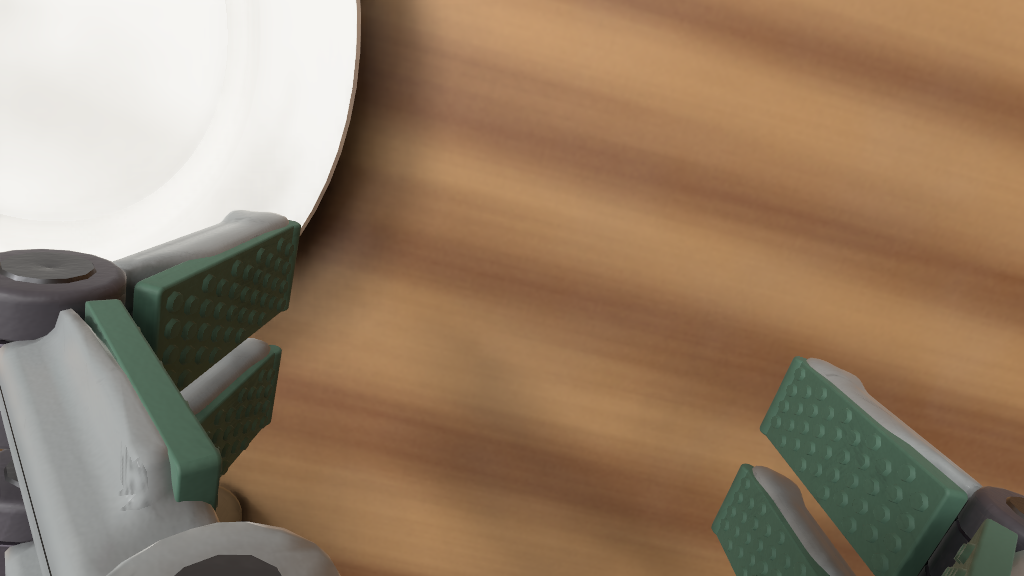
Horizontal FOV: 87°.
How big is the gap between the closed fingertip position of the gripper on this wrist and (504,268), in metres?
0.048

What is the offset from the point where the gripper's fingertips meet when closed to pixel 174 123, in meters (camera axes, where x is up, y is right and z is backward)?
(0.069, -0.096, -0.023)

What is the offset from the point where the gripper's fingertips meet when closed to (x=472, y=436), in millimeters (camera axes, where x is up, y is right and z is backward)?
(-26, -16, -53)

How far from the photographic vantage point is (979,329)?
170 mm

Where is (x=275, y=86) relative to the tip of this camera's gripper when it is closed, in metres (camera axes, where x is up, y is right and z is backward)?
(0.074, -0.063, -0.010)

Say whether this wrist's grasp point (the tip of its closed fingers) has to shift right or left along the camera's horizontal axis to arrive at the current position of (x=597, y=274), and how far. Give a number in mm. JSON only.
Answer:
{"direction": "right", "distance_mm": 23}

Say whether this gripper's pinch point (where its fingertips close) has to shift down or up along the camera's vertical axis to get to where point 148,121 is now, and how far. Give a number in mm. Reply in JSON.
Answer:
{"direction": "up", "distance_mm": 69}

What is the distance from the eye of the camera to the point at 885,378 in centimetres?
17.4

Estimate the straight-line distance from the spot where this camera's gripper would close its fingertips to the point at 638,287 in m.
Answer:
0.058

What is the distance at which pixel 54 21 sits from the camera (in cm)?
14.3

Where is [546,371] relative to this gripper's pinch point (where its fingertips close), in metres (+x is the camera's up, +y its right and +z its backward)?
(-0.003, 0.008, -0.047)

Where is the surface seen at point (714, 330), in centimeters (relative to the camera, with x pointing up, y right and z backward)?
(-1.3, 6.4, -17.0)

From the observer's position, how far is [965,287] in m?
0.166

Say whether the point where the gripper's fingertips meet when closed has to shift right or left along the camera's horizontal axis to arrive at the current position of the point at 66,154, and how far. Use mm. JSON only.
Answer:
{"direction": "left", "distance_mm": 128}

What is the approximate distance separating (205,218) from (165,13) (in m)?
0.054

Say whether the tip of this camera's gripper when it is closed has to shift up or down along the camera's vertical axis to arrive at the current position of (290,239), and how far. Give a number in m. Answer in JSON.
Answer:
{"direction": "up", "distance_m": 0.033}

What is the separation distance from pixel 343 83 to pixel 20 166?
0.100m

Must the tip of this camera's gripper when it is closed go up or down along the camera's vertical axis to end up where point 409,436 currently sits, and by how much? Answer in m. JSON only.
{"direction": "down", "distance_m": 0.026}

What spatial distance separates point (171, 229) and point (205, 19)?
0.056 m

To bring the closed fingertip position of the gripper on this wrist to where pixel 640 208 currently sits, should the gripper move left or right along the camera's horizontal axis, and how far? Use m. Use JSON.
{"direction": "right", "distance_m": 0.035}
